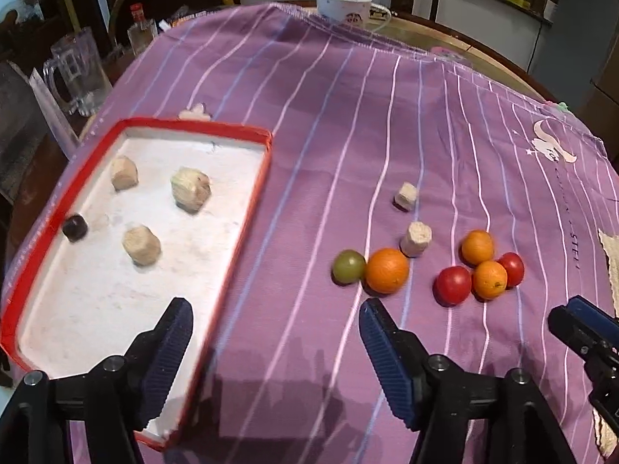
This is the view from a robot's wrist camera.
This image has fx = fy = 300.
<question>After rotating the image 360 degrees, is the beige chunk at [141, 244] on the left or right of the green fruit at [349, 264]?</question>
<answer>Left</answer>
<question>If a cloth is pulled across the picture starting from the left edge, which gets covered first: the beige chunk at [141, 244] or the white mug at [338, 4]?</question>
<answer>The beige chunk</answer>
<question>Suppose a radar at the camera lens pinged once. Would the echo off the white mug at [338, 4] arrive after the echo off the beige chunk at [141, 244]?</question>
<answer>Yes</answer>
